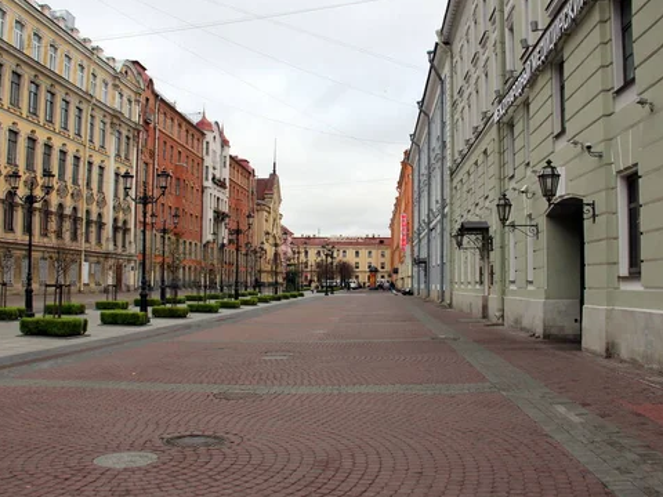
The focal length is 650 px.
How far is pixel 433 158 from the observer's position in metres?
50.1

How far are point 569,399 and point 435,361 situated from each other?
4.38 m

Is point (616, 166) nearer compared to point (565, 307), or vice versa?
point (616, 166)

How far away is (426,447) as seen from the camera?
6199 mm

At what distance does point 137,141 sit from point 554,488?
6071 centimetres

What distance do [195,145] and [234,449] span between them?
250ft

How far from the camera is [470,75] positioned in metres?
30.8

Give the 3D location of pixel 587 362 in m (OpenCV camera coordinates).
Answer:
(4.73, 2.11, 12.28)

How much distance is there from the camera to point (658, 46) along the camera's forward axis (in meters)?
10.8

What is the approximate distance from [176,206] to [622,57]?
62.4m

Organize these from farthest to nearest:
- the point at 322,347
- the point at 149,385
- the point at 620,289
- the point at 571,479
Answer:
1. the point at 322,347
2. the point at 620,289
3. the point at 149,385
4. the point at 571,479

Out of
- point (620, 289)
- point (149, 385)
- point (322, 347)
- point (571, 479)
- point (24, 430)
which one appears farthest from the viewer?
point (322, 347)

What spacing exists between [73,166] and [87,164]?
6.70 ft

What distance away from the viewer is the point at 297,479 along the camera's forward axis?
16.9 feet

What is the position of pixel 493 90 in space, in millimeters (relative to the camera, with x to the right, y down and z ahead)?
(5928, -5786, 24207)

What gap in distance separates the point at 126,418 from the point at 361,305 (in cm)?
3564

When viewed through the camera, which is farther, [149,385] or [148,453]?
[149,385]

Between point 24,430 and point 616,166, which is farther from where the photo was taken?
point 616,166

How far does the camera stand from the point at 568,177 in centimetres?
1528

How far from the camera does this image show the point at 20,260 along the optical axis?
40.9 m

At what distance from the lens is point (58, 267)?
2959 cm

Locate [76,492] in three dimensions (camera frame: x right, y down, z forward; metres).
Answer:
(-1.87, 1.79, 4.72)

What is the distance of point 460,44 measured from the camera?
114ft
